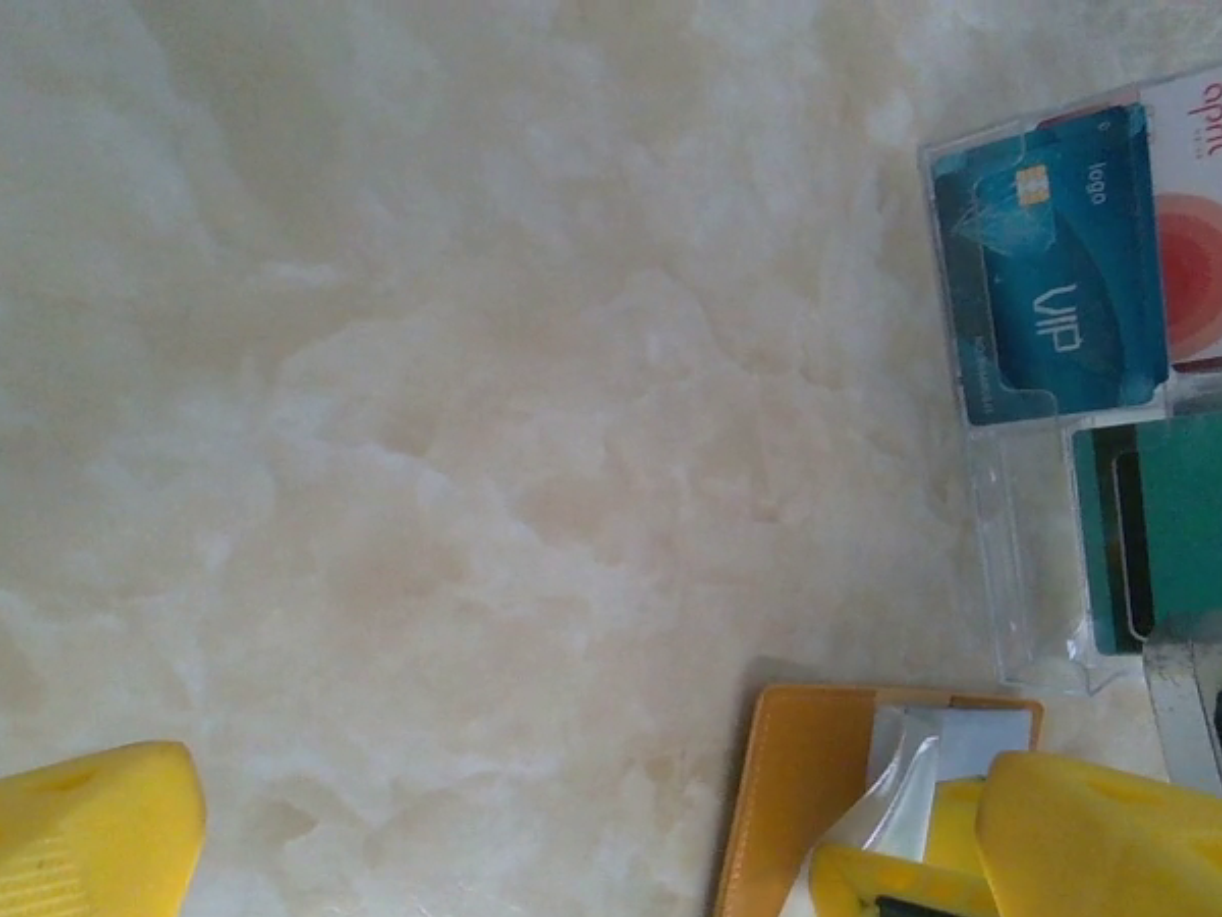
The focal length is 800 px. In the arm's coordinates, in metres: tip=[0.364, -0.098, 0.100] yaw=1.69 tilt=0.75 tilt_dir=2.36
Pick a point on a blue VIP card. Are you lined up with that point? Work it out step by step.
Blue VIP card: pixel (1047, 219)
Where the gripper would land if lowered straight down: (342, 659)
Gap right in the picture ≈ 0.210 m
Gap up in the picture ≈ 0.120 m
Picture right, in the arm's axes = (cos(yaw), sin(yaw)) = (cos(1.69), sin(1.69)) = (-0.119, 0.993)
Picture up, in the arm's axes = (-sin(yaw), cos(yaw)) = (-0.993, -0.119)
Move = gap right × picture right + gap up × picture up = 0.210 × (-0.119, 0.993) + 0.120 × (-0.993, -0.119) = (-0.144, 0.194) m
New position = tip + move = (0.364, -0.098) + (-0.144, 0.194) = (0.220, 0.096) m
Length of the move = √((-0.144)² + 0.194²) = 0.242 m
Lined up (within 0.02 m)? 0.242 ≥ 0.02, so no
